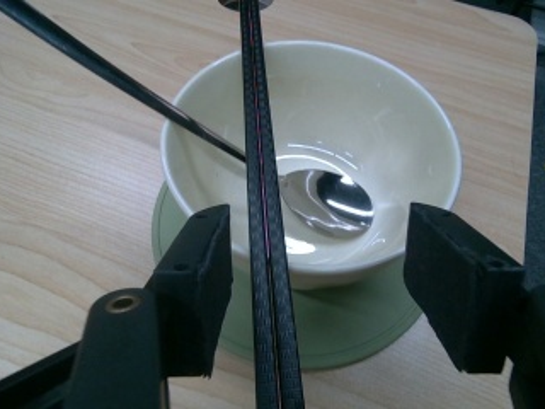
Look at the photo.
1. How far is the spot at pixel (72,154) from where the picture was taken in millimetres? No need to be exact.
231
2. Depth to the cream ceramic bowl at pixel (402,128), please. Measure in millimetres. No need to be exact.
179
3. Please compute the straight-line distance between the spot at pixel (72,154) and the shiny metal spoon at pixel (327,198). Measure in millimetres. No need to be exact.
160
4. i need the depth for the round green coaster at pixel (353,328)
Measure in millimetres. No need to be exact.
176
